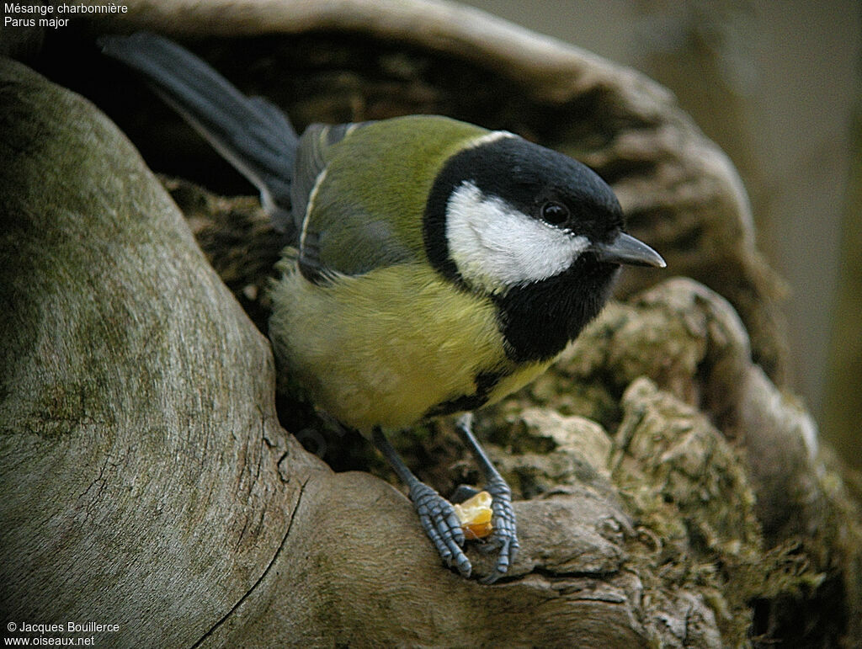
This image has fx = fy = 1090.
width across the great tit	5.7 cm.
